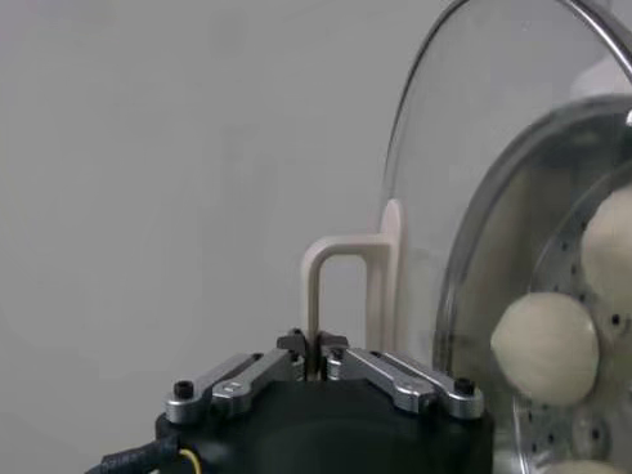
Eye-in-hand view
The range from the camera to the point at column 158, row 143 is 53.1 centimetres.
A straight line from the point at column 23, row 76 to the point at column 128, row 32 would be 14.7 centimetres long.
The image puts the point at column 40, row 426 at a depth of 52.4 centimetres.
Measured from the camera, the point at column 224, row 130 is 53.7 centimetres away.
Measured point to point, the point at column 263, row 160 and the point at column 623, row 249 are 40.4 centimetres apart.
distance from the point at column 224, row 130 to the point at column 40, row 426 is roughly 45.5 centimetres
The depth of the point at column 23, row 76 is 52.2 centimetres.
The estimated depth of the point at column 263, row 160 from the camera is 54.0 centimetres.
